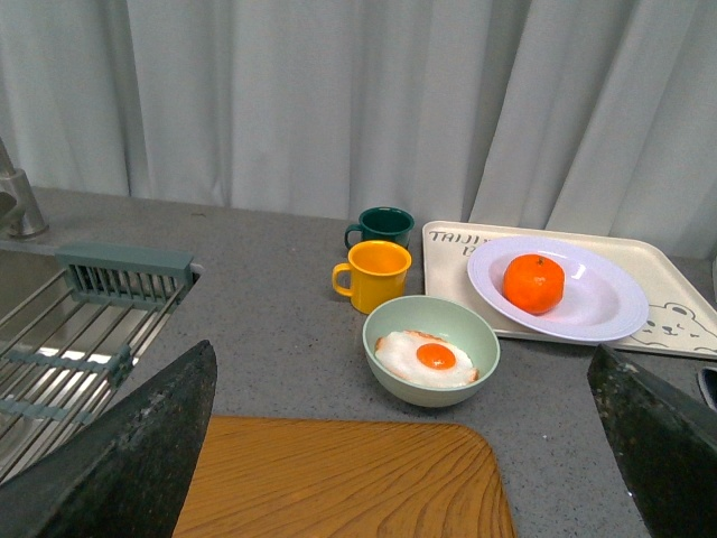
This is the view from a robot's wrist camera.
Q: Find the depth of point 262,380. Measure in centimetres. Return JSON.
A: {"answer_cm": 45.0}
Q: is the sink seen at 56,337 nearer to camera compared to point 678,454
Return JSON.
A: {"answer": false}
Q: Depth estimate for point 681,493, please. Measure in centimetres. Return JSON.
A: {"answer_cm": 7.4}
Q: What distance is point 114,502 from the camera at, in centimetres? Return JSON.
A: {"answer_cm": 6.5}
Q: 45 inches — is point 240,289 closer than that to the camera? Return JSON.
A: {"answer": true}
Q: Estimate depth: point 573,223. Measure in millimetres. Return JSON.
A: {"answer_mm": 705}
